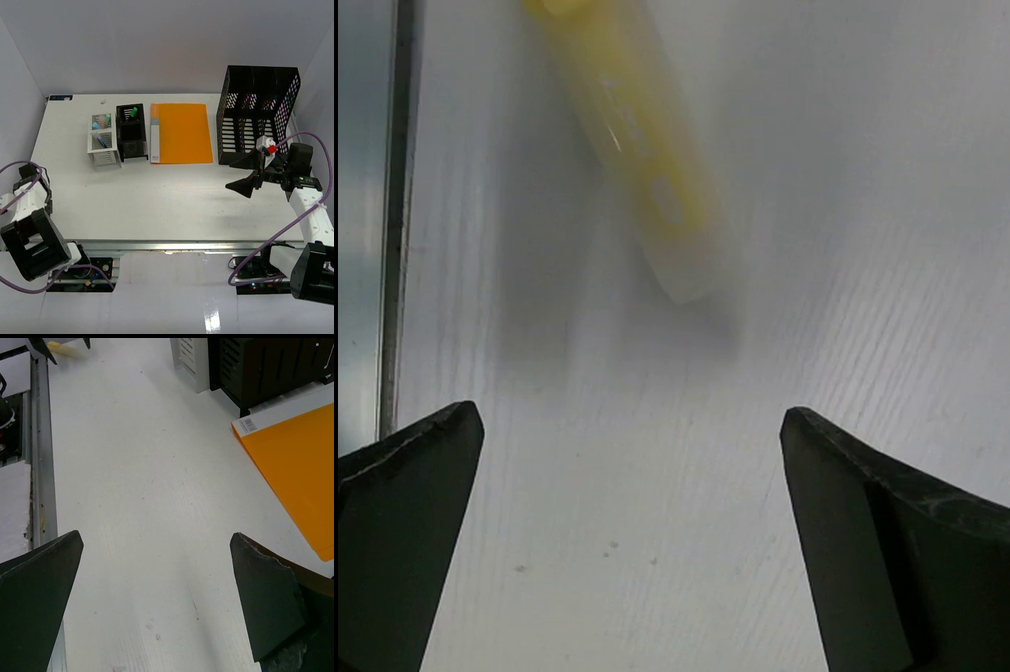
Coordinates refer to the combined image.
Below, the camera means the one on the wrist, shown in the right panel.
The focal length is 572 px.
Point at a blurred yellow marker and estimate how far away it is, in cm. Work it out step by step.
Pixel: (646, 146)
Edge pixels: (598, 154), (680, 114)
Size in the image = √((680 - 598)² + (154 - 114)²) = 91 px
Real size ≈ 2.3 cm
Distance = focal length · real size / size in the image = 572 · 2.3 / 91 = 14.5 cm
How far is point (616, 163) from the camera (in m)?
0.148
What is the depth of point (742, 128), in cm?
15.0
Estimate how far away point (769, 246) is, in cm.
16.1
